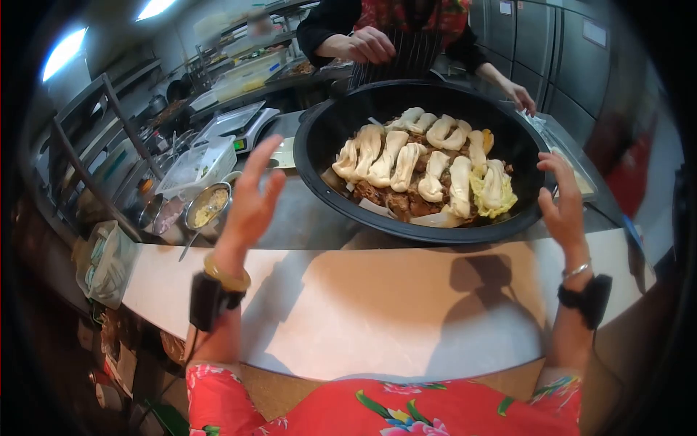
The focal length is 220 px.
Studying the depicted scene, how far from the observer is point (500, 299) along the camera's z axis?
304mm

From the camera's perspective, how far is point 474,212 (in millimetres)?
359

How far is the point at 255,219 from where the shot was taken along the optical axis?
24.0 cm

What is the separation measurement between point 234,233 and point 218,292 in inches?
2.90

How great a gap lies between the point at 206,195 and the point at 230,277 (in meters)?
0.402

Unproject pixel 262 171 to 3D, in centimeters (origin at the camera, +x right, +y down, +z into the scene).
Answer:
(-10.5, -5.8, 24.4)

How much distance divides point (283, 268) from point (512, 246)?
17.75 inches

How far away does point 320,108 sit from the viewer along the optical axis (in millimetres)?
470

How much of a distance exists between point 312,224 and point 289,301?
0.196 m

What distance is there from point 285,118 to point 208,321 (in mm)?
990

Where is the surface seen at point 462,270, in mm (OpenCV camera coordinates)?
(195, 86, 351)

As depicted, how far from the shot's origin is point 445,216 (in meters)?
0.331

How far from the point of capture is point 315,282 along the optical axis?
1.248 feet

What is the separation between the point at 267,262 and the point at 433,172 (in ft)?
1.172

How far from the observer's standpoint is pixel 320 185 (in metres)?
0.312

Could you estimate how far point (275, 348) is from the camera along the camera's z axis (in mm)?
316

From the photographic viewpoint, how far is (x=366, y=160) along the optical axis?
0.406 metres

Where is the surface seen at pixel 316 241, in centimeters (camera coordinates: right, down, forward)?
(-7.4, 4.3, 47.4)
